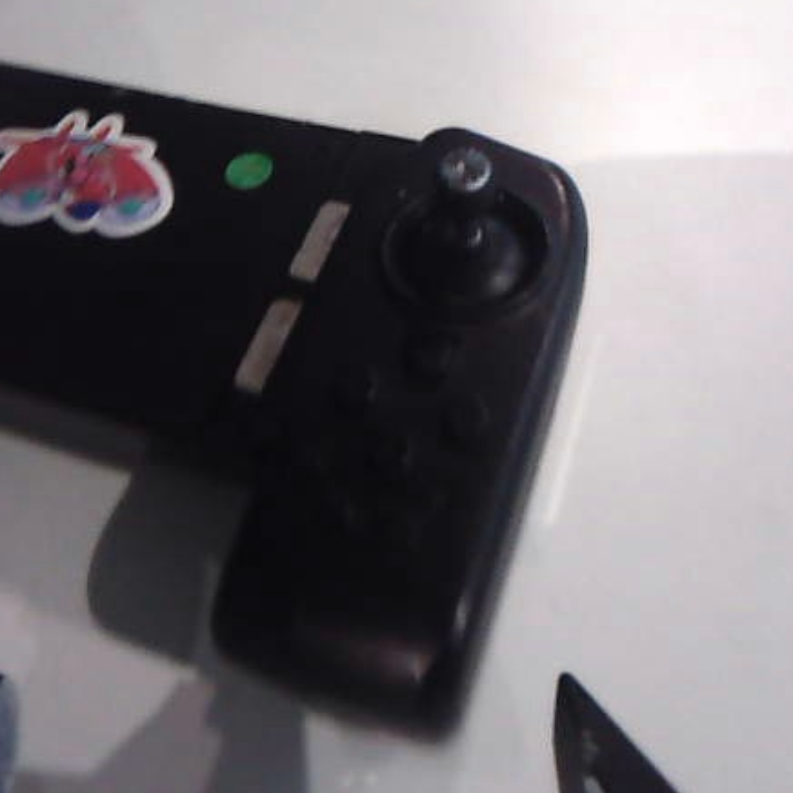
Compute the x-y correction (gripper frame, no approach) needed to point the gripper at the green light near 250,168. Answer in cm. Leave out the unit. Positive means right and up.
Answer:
-1.7, 2.5
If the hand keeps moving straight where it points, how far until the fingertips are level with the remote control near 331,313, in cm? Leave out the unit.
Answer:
6.5
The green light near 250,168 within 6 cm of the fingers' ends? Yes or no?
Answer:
no
